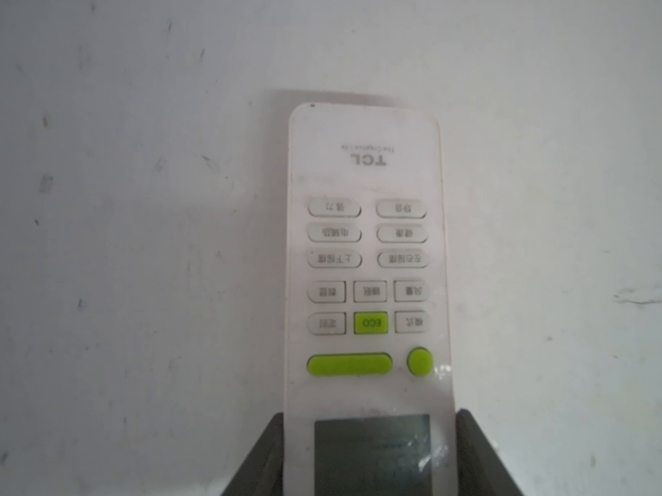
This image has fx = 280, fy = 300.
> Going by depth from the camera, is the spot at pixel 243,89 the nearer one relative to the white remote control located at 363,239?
No
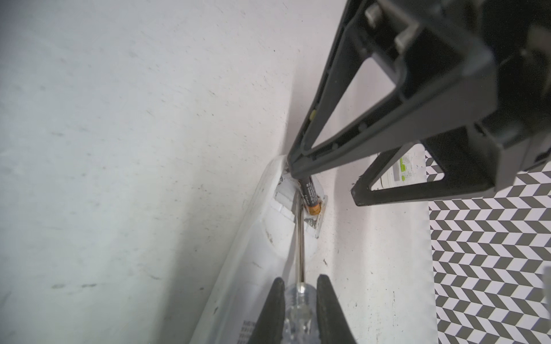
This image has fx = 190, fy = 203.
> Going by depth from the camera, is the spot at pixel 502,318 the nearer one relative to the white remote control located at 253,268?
No
